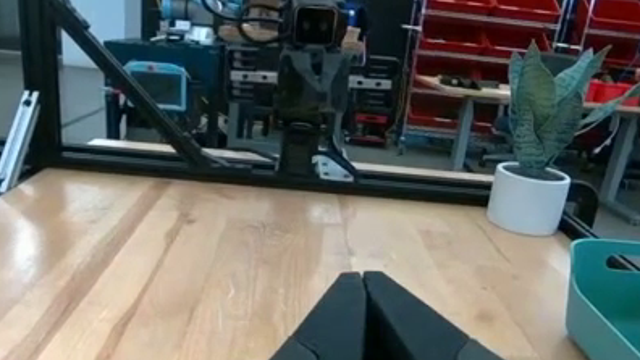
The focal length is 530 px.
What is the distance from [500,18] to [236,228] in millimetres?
4024

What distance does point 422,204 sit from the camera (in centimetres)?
74.1

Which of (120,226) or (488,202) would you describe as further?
(488,202)

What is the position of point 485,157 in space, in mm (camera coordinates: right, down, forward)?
(1256, -168, 4014)

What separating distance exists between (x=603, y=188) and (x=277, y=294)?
11.910ft

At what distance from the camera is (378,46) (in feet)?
14.607

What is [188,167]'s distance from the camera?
745 millimetres

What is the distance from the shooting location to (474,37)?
423.0 centimetres

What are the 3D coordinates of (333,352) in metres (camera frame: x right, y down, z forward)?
(0.002, 0.023, 0.069)

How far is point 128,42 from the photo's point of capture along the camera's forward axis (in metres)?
2.526

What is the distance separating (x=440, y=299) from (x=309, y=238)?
167 mm

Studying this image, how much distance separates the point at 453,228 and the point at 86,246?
0.428 meters

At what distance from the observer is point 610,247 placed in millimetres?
448

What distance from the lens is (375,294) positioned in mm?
92

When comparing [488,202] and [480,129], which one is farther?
[480,129]

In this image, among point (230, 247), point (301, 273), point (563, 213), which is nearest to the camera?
point (301, 273)

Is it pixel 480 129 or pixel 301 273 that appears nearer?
pixel 301 273

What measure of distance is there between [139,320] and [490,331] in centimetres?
28.7

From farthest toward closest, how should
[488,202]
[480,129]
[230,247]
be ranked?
[480,129] → [488,202] → [230,247]

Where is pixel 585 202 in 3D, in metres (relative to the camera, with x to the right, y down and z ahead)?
(0.376, 0.033, 0.747)

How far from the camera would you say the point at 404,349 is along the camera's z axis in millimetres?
71

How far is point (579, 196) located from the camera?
74.2cm

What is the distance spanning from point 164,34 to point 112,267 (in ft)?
8.049
